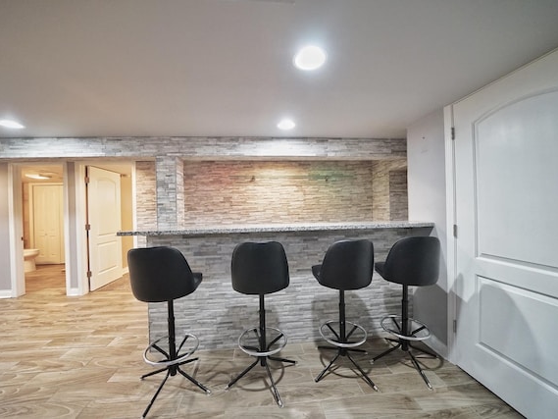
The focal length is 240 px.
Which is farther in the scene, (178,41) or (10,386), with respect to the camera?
(10,386)

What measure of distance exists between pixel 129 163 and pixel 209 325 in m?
3.23

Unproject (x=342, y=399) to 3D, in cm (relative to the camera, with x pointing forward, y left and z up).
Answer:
(162, -43, -130)

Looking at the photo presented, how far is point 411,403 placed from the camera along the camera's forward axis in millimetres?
1581

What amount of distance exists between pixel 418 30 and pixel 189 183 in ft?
11.8

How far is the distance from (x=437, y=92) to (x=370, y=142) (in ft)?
4.01

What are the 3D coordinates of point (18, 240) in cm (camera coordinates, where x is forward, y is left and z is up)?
(371, 407, -49)

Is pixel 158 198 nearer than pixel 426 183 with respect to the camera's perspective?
No

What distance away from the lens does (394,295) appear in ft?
7.98

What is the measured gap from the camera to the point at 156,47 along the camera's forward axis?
48.2 inches

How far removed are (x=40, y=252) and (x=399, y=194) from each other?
8407 mm

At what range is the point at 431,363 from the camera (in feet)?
6.50

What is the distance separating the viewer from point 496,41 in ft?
4.01

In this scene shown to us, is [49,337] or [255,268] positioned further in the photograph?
[49,337]

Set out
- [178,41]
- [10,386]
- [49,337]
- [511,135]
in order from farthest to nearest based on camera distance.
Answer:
[49,337], [10,386], [511,135], [178,41]

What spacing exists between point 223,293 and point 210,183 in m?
2.24

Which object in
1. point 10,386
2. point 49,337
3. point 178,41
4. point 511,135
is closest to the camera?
point 178,41

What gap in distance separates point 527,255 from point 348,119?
5.54ft

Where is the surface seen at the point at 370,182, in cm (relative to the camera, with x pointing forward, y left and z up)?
(430, -165, 50)

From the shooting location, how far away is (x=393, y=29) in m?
1.12

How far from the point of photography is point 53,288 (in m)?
4.16

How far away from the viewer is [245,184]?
4.09m

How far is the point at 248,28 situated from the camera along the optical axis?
1108 mm
